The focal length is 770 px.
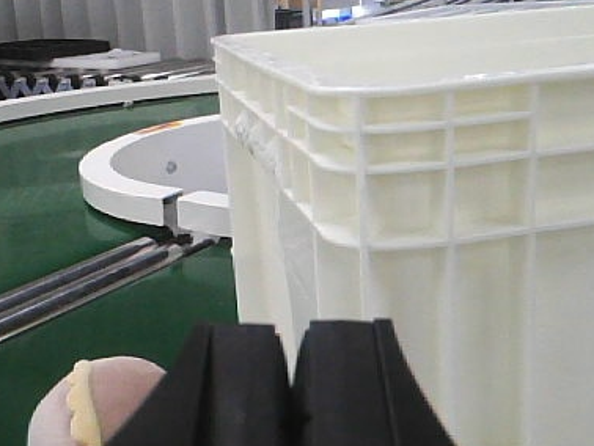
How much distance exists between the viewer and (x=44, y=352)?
0.575 m

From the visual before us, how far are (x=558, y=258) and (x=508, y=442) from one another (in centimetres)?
7.1

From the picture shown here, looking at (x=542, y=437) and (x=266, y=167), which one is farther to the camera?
(x=266, y=167)

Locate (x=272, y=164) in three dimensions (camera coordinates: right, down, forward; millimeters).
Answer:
(-11, -26, 346)

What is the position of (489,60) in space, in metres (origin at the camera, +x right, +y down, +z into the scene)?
(0.129, -0.109, 0.517)

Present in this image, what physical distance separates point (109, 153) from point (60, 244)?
0.274 m

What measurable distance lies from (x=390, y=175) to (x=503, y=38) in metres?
0.312

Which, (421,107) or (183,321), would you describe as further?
(183,321)

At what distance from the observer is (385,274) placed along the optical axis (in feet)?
0.841

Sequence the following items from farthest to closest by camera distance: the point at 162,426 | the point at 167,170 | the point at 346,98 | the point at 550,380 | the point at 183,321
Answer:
the point at 167,170 > the point at 183,321 > the point at 550,380 > the point at 346,98 > the point at 162,426

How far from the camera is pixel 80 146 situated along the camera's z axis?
1.301 metres

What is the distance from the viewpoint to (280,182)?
0.325m

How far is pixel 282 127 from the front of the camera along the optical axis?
317 mm

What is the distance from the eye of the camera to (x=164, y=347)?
56.8 centimetres

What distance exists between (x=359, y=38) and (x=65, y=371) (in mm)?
303

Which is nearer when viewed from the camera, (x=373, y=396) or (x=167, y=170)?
(x=373, y=396)

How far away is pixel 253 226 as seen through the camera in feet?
1.578

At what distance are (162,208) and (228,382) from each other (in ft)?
2.378

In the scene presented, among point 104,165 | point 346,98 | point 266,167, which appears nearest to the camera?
point 346,98

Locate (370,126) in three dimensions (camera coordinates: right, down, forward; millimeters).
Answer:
(22, -30, 237)

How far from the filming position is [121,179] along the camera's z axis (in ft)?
2.947

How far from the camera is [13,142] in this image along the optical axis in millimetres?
1385

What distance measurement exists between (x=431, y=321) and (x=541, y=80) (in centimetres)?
8.6
